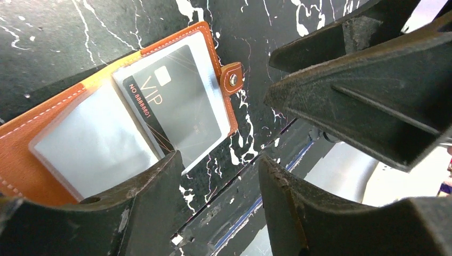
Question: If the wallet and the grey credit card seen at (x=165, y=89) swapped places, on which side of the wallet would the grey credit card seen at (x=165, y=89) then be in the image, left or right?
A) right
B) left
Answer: B) left

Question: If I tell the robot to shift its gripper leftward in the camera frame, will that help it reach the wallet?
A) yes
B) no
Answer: A) yes

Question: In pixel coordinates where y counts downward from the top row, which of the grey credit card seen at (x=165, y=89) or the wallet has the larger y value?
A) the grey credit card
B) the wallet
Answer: B) the wallet

